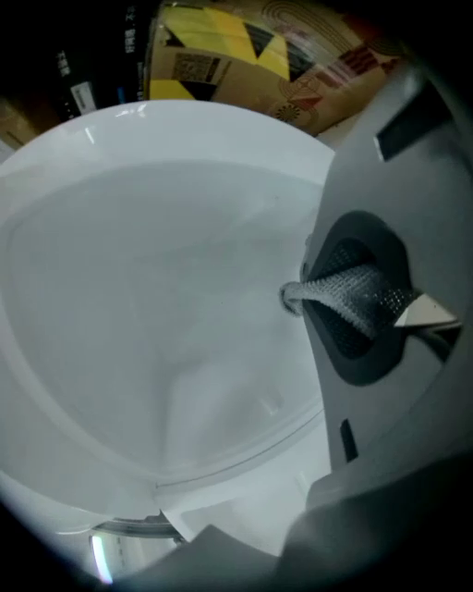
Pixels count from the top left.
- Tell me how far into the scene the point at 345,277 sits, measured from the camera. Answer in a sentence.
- It's 7.4 centimetres away.
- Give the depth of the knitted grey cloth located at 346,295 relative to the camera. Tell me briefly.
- Roughly 7.2 centimetres from the viewpoint.
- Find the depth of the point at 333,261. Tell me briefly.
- Roughly 6.8 centimetres from the viewpoint.
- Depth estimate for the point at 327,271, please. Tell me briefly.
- 7.7 centimetres or so.
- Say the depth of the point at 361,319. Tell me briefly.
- Somewhere near 6.5 centimetres.
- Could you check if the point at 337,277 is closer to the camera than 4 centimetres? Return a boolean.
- false
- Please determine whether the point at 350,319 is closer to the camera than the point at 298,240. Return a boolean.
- true
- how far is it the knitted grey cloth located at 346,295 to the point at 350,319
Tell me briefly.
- About 1.5 centimetres apart.
